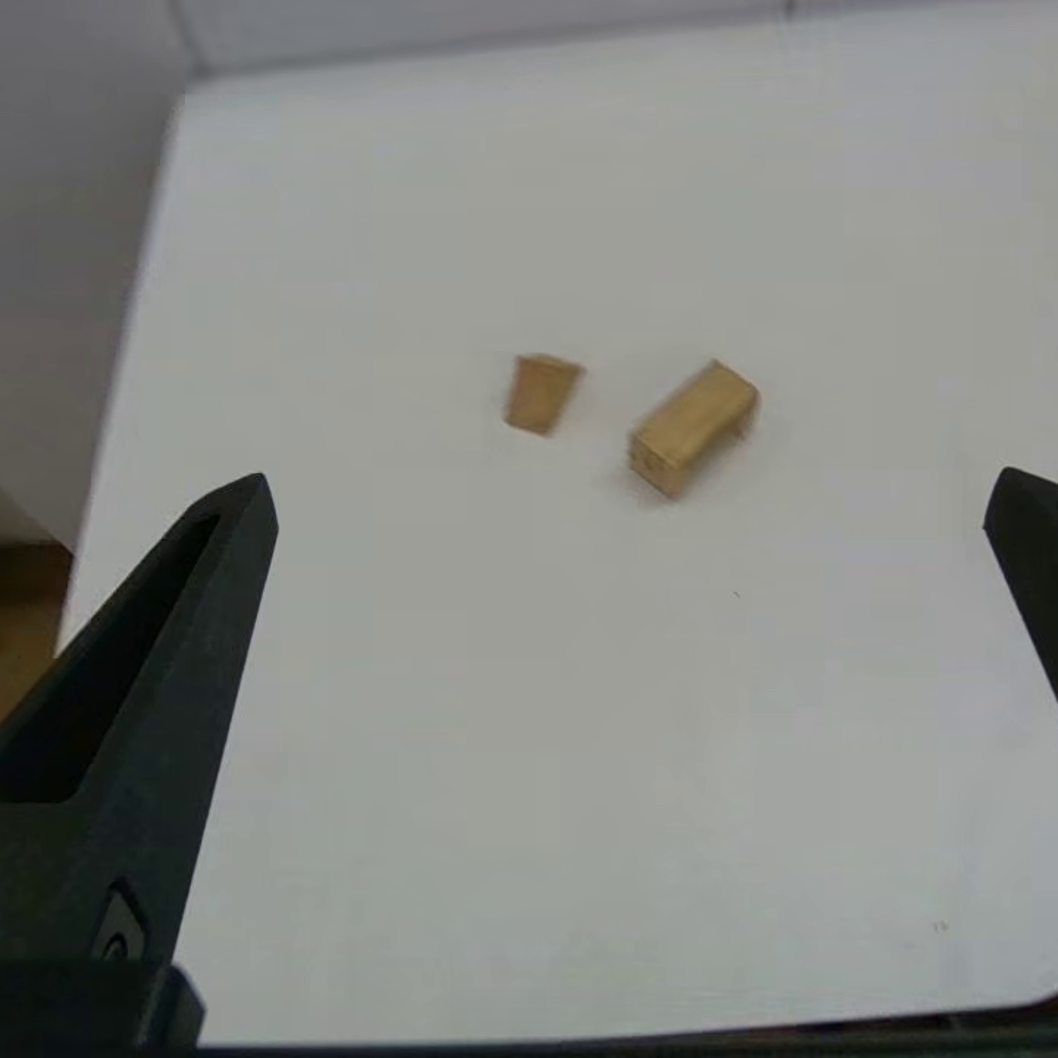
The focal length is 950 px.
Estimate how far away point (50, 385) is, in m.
0.909
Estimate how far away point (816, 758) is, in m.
0.386
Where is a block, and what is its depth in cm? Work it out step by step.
Location: (709, 413)
Edge pixels: (641, 476), (743, 379)
Size in the image = sqrt((743 - 641)^2 + (476 - 379)^2) = 141 px
Physical size ≈ 6.6 cm
Distance = focal length * physical size / size in the image = 950 * 6.6 / 141 = 44.5 cm
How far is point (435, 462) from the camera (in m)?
0.471
